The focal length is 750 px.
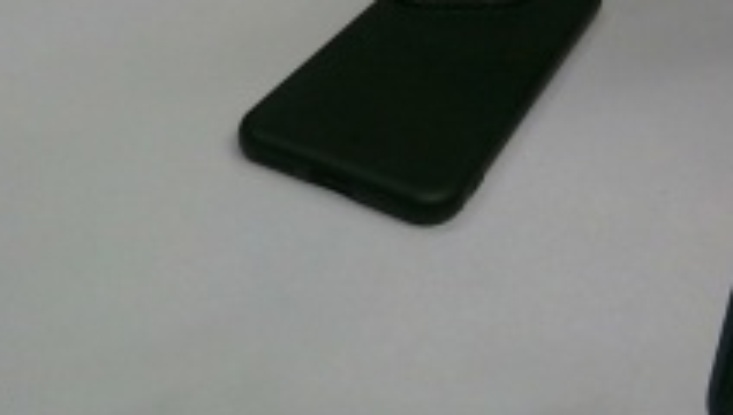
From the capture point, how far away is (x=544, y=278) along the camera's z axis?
0.214 m

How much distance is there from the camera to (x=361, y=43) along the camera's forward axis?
11.10 inches

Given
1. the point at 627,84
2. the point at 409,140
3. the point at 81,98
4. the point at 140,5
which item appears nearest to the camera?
the point at 409,140

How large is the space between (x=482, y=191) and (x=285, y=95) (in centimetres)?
7.3

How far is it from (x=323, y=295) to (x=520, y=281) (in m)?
0.055

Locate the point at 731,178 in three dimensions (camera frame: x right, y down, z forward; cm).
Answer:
(11.4, -0.9, 25.2)

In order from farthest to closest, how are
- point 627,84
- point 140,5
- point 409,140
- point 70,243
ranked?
point 140,5, point 627,84, point 409,140, point 70,243

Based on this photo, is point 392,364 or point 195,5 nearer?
point 392,364

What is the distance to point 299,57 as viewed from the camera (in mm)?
292

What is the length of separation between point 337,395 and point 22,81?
179mm

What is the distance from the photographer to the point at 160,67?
0.284 metres

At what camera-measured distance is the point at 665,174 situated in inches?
9.87

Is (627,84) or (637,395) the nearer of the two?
(637,395)

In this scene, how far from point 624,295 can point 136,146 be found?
157 mm

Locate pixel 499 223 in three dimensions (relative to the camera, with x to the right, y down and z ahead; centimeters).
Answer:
(3.9, 0.5, 22.9)

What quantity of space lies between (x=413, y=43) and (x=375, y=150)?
0.213 ft

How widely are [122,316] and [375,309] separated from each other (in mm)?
68

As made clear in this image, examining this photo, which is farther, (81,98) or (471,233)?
(81,98)

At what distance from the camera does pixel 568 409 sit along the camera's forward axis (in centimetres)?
18.3

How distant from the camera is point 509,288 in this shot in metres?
0.211

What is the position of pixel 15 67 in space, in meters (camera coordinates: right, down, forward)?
(-0.136, -0.055, 0.280)

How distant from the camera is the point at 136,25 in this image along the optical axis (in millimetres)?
305

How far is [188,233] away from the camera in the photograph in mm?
219
